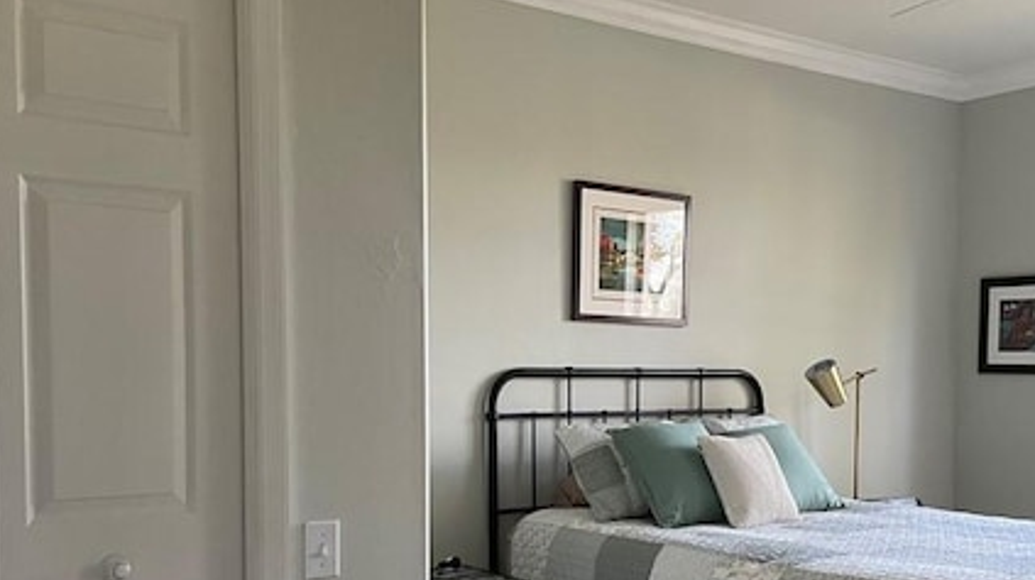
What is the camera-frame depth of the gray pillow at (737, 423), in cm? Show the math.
Edges: (704, 425), (780, 421)
True size parallel to the image plane ≈ 33.6 cm
Size in the image = √((780 − 704)² + (425 − 421)²) = 76 px
Focal length ≈ 1110 px
Distance = focal length × true size / size in the image = 1110 × 33.6 / 76 = 490.7 cm
